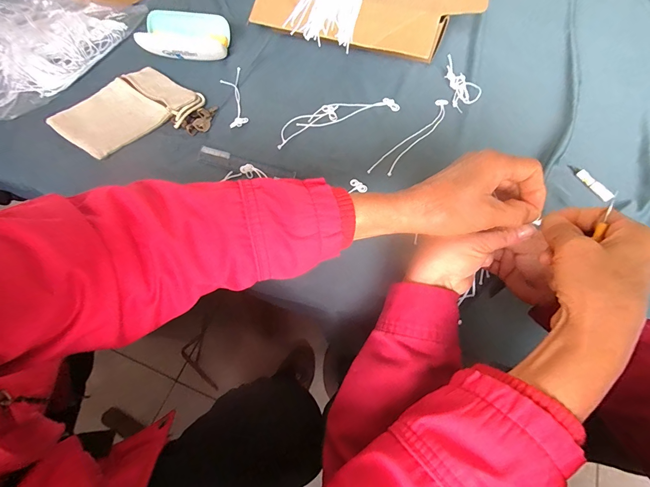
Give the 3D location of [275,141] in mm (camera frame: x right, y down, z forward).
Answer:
(-79, -163, 511)

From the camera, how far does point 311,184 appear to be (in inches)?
11.08

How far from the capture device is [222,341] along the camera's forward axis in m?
0.88

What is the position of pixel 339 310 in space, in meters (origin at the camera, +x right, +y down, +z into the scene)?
(0.019, 0.090, 0.427)

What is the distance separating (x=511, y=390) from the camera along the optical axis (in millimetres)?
211

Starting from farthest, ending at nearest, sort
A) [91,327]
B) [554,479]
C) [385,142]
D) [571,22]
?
1. [571,22]
2. [385,142]
3. [91,327]
4. [554,479]

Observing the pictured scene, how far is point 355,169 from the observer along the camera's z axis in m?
0.49

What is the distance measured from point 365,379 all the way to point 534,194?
22.7 cm

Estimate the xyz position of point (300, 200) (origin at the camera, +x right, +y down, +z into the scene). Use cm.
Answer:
(-2.1, -3.6, 26.7)

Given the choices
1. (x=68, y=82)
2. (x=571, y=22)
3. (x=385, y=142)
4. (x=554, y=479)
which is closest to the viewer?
(x=554, y=479)

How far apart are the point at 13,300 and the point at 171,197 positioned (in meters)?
0.11

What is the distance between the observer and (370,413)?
0.28 m

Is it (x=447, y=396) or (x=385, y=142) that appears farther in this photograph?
(x=385, y=142)

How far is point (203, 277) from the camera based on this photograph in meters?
0.26

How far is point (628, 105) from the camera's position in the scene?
606 mm

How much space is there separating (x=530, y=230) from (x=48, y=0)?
2.885 ft

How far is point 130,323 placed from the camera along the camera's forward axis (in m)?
0.25

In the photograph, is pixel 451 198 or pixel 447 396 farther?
pixel 451 198

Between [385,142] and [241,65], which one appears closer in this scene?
[385,142]

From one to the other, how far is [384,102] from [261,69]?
241 mm

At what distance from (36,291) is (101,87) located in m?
0.53

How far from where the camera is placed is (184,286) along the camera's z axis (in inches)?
10.16

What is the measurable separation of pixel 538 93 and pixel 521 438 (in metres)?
0.64
